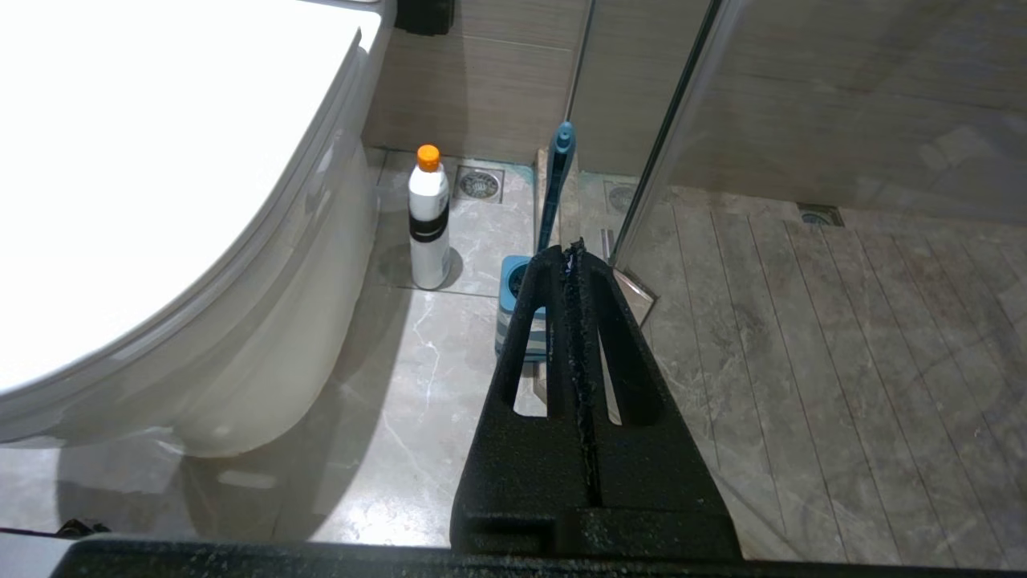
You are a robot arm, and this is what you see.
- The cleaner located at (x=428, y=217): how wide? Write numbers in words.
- six centimetres
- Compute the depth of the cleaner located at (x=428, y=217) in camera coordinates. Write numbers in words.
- seventy-eight centimetres
